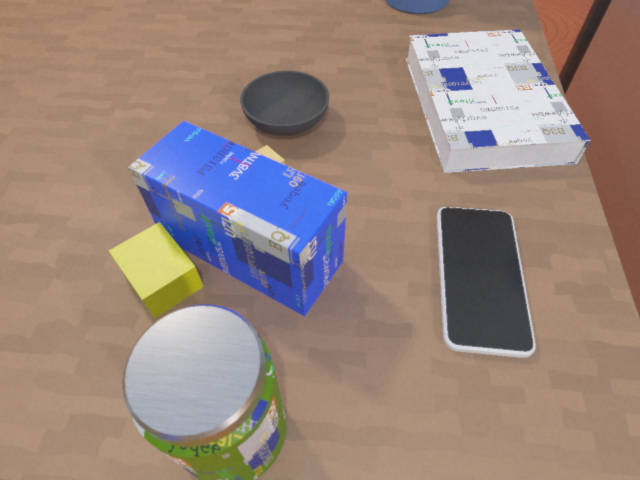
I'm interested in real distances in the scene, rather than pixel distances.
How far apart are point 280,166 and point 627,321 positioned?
0.988 feet

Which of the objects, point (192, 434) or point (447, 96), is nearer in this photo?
point (192, 434)

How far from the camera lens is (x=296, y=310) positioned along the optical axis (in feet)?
1.21

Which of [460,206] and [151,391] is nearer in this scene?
[151,391]

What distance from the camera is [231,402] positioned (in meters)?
0.21

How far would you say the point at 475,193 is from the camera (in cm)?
44.7

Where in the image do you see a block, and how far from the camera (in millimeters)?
(157, 269), 361 millimeters

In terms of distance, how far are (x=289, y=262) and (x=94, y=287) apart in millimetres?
188

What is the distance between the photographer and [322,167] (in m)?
0.47

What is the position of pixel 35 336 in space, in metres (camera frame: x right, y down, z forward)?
(-0.226, 0.077, 0.363)

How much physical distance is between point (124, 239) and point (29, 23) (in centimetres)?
44.5

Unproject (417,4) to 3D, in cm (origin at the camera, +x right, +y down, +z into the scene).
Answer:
(13.5, -32.7, 63.4)

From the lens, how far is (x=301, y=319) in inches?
14.53

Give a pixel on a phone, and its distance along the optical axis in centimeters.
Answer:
(482, 284), 37.7 centimeters

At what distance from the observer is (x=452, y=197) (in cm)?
44.5

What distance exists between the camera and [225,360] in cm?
22.3

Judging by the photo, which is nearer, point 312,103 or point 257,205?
point 257,205

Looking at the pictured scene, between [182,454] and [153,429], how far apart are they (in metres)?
0.02

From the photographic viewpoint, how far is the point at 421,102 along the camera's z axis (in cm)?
53.0
